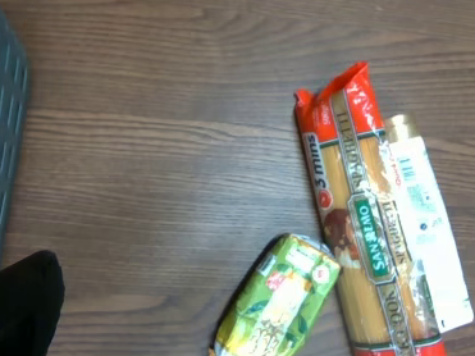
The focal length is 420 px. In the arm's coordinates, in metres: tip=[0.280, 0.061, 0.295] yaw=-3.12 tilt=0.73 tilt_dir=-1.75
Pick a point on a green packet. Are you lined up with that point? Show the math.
Green packet: pixel (265, 325)
Spot straight below the gripper: (211, 245)
Gap right in the picture ≈ 0.047 m
Gap up in the picture ≈ -0.064 m
Picture right, in the arm's axes = (cos(yaw), sin(yaw)) = (cos(-3.12), sin(-3.12)) = (-1.000, -0.022)
Picture up, in the arm's axes = (-sin(yaw), cos(yaw)) = (0.022, -1.000)
Move = gap right × picture right + gap up × picture up = 0.047 × (-1.000, -0.022) + (-0.064) × (0.022, -1.000) = (-0.048, 0.063) m
Target = tip + move = (0.280, 0.061) + (-0.048, 0.063) = (0.232, 0.124) m
Length of the move = √((-0.048)² + 0.063²) = 0.079 m
Lined up (within 0.02 m)? 0.079 ≥ 0.02, so no
